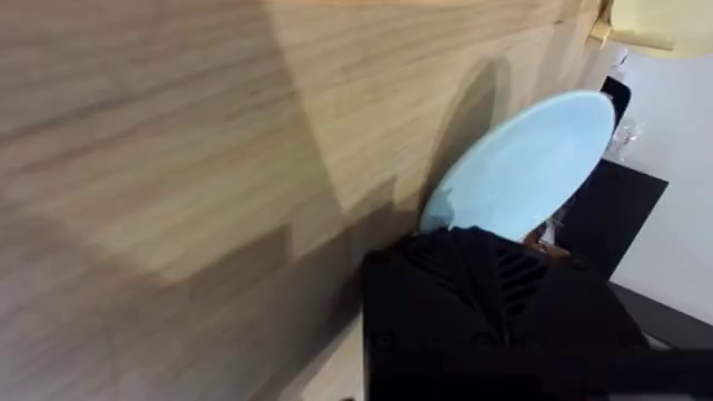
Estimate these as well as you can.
> Which is closer to the camera if you compare point (330, 188) and point (519, 186)?
point (330, 188)
> Say which is nearer to the lens: point (359, 148) or point (570, 85).
point (359, 148)
> Check whether the distance from the camera to point (255, 21) is below 16cm. Return a boolean.
true
> what is distance of point (637, 274) to the camera
Answer in centimeters.
197
